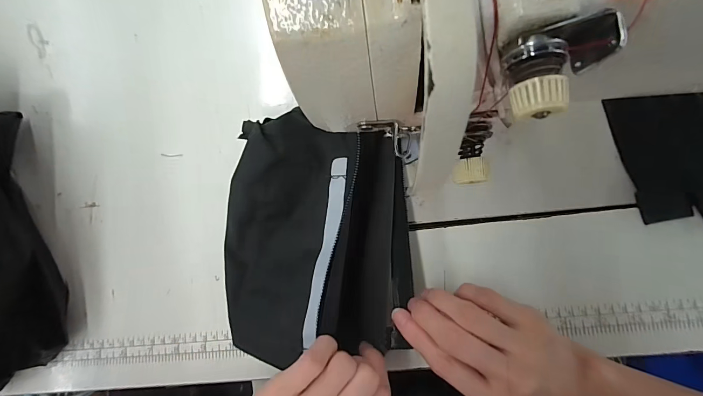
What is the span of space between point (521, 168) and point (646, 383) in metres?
0.174

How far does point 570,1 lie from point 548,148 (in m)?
0.230

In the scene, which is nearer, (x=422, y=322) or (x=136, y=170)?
(x=422, y=322)

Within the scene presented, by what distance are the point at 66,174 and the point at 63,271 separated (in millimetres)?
92

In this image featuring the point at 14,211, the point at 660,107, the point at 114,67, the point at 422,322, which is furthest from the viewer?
the point at 114,67

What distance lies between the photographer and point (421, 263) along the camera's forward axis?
0.299 meters

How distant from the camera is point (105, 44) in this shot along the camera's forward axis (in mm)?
364

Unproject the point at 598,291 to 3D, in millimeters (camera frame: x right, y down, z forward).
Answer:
(194, 73, 282)

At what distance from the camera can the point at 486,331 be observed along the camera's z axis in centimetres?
22.1

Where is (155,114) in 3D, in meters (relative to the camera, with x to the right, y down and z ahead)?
(-0.190, -0.081, 0.348)

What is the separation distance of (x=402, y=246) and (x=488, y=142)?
0.380 feet

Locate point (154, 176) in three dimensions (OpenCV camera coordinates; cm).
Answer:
(-18.4, -2.0, 33.5)

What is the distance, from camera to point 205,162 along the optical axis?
1.086 ft

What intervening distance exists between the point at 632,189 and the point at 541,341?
0.152 meters

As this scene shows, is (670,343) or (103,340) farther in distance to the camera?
(103,340)

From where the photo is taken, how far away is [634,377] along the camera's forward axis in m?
0.250

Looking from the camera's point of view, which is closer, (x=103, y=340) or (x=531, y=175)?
(x=531, y=175)

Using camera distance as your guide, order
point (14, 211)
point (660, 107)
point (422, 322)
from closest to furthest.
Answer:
1. point (422, 322)
2. point (660, 107)
3. point (14, 211)

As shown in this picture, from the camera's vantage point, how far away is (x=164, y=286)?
0.324m

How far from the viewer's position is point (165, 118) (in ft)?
1.139

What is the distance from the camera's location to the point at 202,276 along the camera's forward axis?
1.050 feet

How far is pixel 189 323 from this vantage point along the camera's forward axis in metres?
0.320

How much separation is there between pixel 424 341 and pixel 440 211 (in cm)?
10.8
